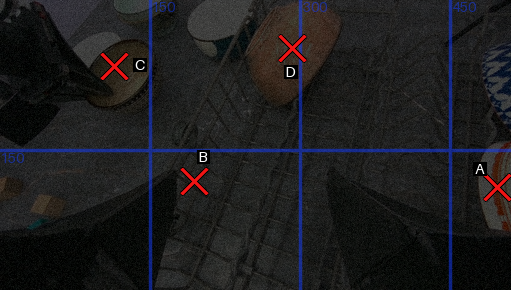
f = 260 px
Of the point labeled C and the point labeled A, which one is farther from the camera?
The point labeled C.
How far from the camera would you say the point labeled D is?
26.2 centimetres.
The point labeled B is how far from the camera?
34.5 centimetres.
